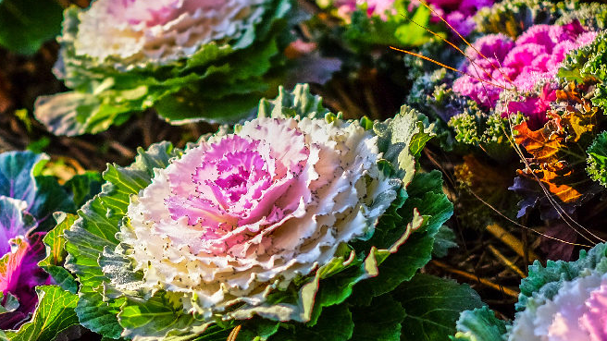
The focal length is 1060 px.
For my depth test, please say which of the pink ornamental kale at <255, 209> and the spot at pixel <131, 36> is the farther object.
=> spot at pixel <131, 36>
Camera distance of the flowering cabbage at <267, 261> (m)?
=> 0.702
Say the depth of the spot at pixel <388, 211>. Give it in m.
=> 0.729
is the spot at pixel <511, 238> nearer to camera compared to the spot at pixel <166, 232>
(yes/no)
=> no
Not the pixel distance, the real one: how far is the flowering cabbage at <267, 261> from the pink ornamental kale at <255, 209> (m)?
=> 0.036
